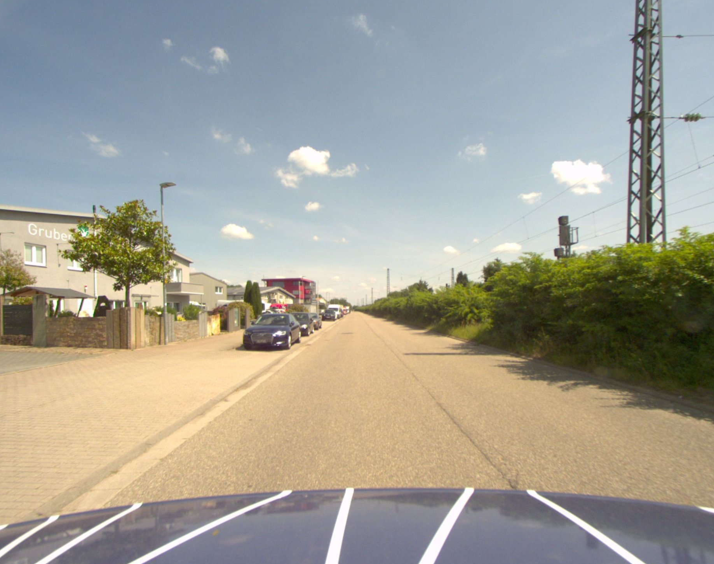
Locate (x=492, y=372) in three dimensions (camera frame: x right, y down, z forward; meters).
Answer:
(3.36, 2.27, 8.70)

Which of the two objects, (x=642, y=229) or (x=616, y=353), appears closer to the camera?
(x=616, y=353)

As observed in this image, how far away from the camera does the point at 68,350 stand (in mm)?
12547

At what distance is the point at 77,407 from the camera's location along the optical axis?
575 cm

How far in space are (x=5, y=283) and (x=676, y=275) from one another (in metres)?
21.7

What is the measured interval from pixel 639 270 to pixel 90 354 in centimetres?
1548

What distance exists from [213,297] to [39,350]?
48.7m

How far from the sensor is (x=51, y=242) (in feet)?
69.7

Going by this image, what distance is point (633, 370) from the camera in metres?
6.05

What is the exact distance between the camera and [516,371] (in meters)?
8.61

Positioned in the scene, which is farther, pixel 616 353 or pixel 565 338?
pixel 565 338

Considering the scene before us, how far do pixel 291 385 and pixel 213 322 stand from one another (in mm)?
13421

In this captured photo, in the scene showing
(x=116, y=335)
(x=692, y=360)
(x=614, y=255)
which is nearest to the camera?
(x=692, y=360)

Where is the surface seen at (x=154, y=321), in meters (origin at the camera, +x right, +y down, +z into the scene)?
(-8.04, 1.59, 13.69)

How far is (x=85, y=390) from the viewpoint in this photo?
22.5 ft

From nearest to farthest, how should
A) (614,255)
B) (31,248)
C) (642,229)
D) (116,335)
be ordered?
(614,255)
(642,229)
(116,335)
(31,248)

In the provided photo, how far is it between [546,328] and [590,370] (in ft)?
10.6

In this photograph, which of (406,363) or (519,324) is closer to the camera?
(406,363)

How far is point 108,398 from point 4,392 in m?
2.19

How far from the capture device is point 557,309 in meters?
10.2

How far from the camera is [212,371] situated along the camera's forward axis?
931 cm

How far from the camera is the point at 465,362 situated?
10.2 meters

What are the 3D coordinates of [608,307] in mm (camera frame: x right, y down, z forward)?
(5550, 602, 7939)
